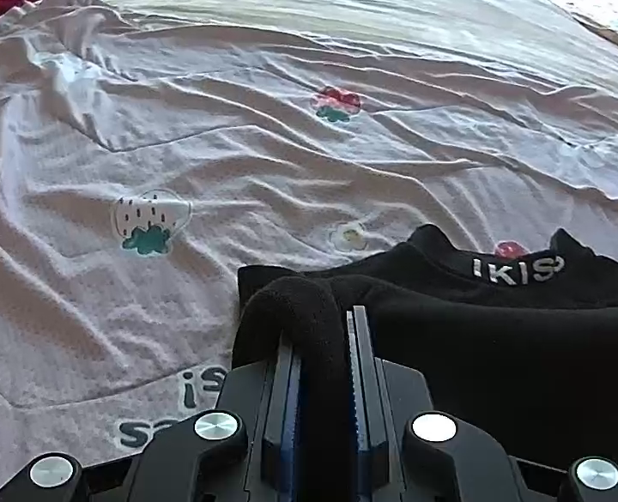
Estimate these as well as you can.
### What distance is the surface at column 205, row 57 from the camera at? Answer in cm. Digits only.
57.9

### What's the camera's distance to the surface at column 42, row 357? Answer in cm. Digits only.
28.3

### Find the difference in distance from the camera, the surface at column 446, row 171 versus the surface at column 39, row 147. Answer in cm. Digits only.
7.6

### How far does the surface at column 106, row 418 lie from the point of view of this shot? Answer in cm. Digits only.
26.3

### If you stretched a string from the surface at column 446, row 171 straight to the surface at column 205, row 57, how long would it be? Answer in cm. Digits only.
30.7

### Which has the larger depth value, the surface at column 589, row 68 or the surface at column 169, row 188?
surface at column 589, row 68

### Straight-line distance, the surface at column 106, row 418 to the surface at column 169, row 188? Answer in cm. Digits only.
20.3

